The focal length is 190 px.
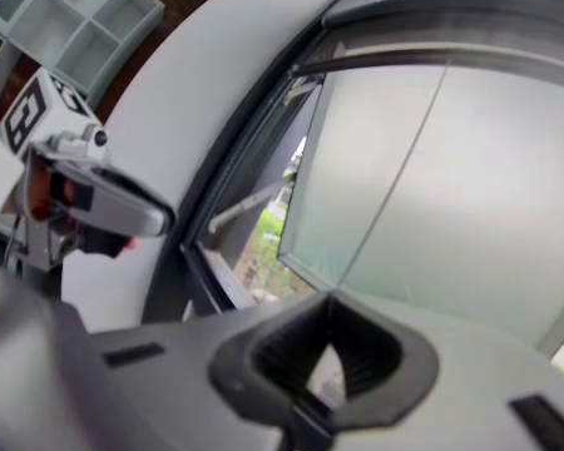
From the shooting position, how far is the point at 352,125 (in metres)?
0.464

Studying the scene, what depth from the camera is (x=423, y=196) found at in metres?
0.339

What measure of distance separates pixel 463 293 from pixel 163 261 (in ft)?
2.381

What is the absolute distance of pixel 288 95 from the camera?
45.3 cm

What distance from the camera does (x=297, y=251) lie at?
662mm

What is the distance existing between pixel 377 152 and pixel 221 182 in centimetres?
40.3

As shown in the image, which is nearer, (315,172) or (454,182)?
(454,182)

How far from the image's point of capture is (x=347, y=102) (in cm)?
46.9

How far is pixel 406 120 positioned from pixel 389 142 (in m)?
0.071

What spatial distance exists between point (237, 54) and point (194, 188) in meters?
0.369

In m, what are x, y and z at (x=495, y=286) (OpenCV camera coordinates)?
(0.415, 0.146, 0.224)

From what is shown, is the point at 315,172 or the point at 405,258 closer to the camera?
the point at 405,258

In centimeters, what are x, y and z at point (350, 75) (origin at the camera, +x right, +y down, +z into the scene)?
(19.2, -47.0, 45.2)

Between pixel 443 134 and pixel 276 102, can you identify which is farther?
pixel 276 102

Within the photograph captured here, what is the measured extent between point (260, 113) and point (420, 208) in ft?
1.493

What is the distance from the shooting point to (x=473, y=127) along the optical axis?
231 mm

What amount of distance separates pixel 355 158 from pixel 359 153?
0.018m

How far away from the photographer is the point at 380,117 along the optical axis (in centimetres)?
39.7

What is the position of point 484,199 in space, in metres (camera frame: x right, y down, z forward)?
(0.397, -0.039, 0.237)

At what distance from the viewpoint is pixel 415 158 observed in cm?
34.4

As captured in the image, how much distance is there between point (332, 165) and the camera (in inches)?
20.77
